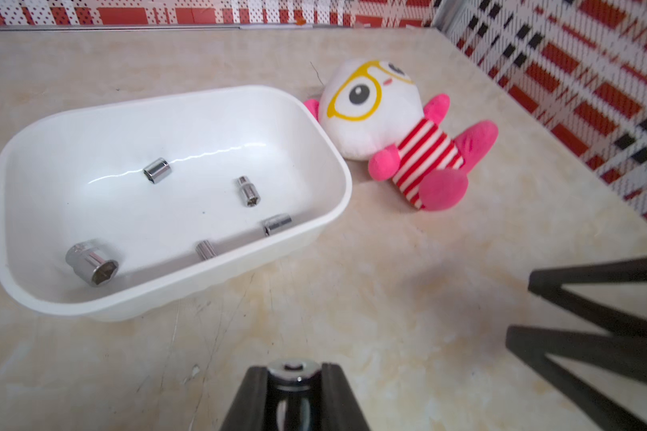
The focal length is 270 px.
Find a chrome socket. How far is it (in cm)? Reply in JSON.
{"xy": [89, 261], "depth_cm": 20.3}
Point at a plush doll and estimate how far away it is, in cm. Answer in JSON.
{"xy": [377, 122], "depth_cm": 28.2}
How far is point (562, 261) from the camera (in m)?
0.320
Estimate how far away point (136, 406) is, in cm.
18.5
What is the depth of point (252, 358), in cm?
21.1
